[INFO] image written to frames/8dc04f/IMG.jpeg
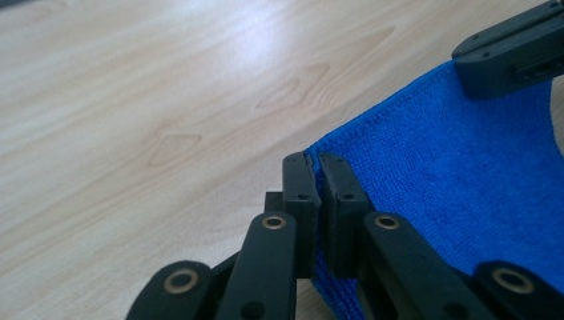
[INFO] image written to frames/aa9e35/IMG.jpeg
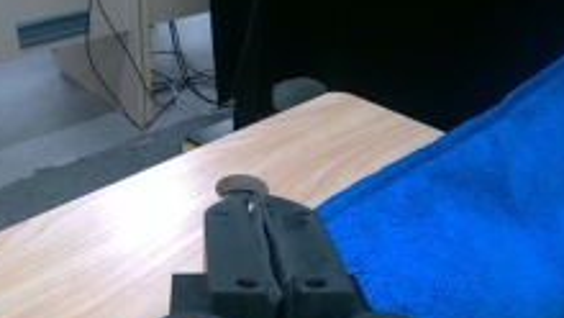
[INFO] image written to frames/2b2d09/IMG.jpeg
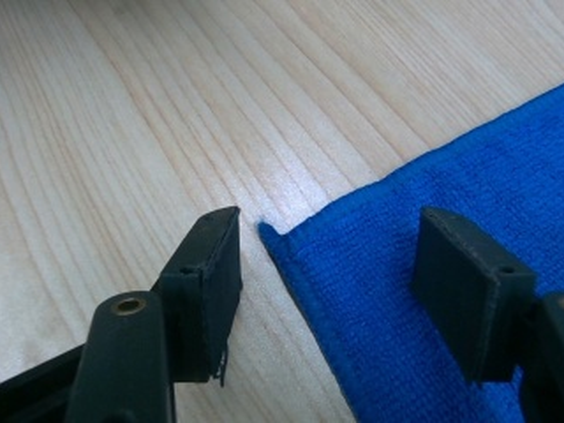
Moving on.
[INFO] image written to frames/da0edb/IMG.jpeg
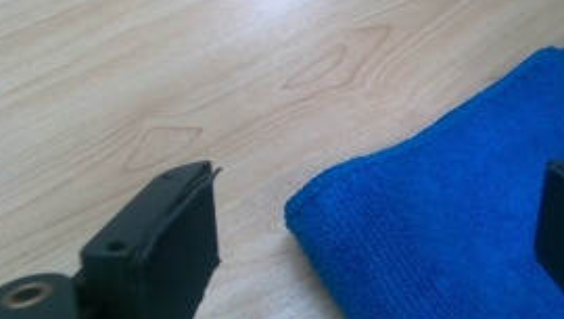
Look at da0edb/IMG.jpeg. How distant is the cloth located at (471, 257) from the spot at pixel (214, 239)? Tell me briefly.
~8.7 centimetres
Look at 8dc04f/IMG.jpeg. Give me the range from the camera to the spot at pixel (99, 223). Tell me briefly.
It's 13.6 centimetres away.
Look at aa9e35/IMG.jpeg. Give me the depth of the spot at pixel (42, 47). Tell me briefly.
It's about 146.5 centimetres away.
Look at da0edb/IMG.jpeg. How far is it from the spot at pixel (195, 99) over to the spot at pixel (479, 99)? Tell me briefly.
That's roughly 11.4 centimetres.
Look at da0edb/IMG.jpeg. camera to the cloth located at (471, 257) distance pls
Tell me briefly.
It's about 13.8 centimetres away.
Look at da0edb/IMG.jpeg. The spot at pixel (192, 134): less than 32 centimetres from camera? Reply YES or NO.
YES.
